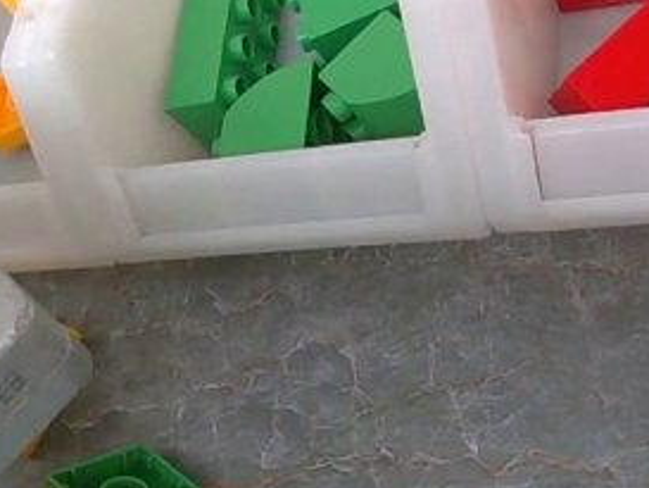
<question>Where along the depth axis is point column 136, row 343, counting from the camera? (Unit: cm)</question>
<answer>~31.0 cm</answer>
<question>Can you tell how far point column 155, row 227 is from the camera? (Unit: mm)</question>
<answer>~276 mm</answer>
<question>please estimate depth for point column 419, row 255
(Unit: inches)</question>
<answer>~10.9 in</answer>
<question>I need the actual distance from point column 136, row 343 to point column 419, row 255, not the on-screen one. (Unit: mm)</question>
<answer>~100 mm</answer>
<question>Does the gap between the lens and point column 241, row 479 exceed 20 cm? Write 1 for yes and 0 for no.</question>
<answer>1</answer>
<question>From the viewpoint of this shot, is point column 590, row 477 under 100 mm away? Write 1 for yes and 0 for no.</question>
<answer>0</answer>
